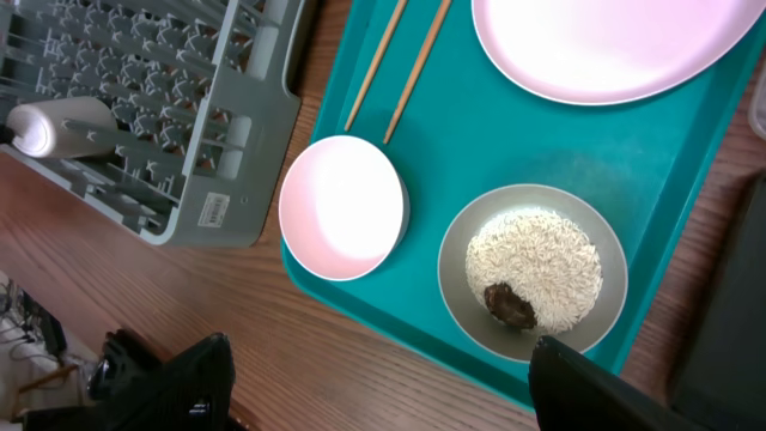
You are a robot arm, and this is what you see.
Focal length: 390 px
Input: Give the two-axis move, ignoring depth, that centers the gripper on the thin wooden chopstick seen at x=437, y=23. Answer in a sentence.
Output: The gripper is lined up with the thin wooden chopstick seen at x=437, y=23 once it moves 4.8 centimeters right and 8.2 centimeters up.
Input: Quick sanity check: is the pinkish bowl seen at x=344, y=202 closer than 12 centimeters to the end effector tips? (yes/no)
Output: No
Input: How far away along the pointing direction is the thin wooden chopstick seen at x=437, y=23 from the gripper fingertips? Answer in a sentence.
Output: Only counting the approach direction, the thin wooden chopstick seen at x=437, y=23 is forward of the fingertip plane by 30.1 centimeters.
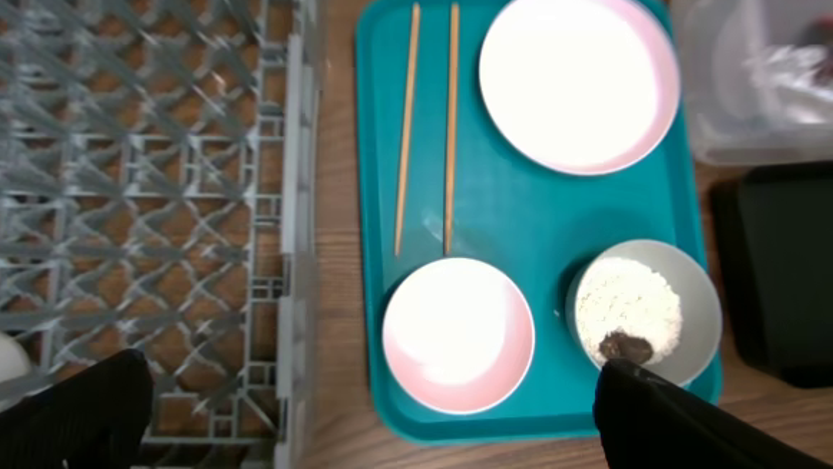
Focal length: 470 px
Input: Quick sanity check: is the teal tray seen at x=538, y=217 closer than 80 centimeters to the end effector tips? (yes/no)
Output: Yes
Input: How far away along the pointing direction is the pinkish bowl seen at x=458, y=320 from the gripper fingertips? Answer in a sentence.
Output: Only counting the approach direction, the pinkish bowl seen at x=458, y=320 is forward of the fingertip plane by 25.1 centimeters.
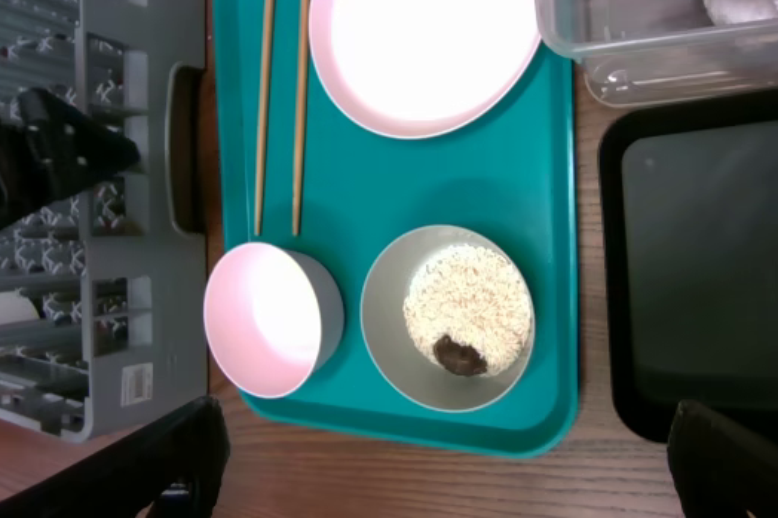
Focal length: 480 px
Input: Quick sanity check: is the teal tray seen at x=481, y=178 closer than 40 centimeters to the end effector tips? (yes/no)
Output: Yes
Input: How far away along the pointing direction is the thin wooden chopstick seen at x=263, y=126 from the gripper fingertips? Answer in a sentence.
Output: Only counting the approach direction, the thin wooden chopstick seen at x=263, y=126 is forward of the fingertip plane by 34.5 centimeters.
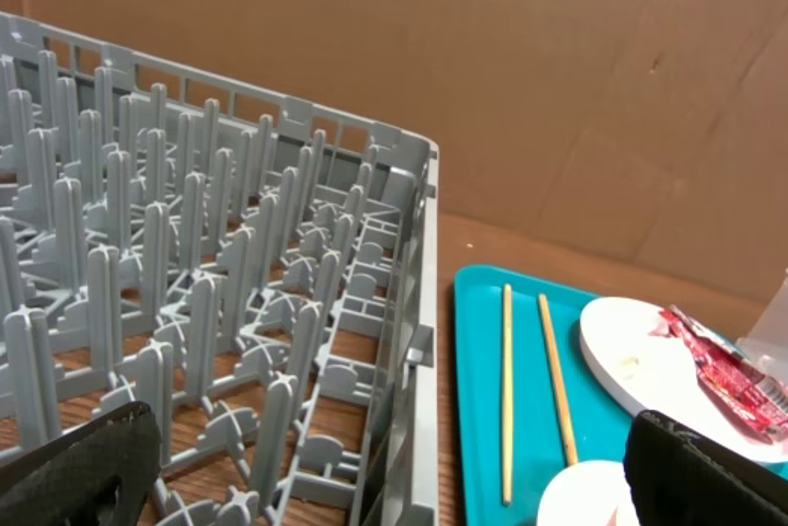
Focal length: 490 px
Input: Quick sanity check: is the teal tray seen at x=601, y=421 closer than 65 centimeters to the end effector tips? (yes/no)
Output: Yes
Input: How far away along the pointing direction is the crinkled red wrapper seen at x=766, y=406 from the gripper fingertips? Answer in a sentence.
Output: Only counting the approach direction, the crinkled red wrapper is forward of the fingertip plane by 23.6 centimeters.
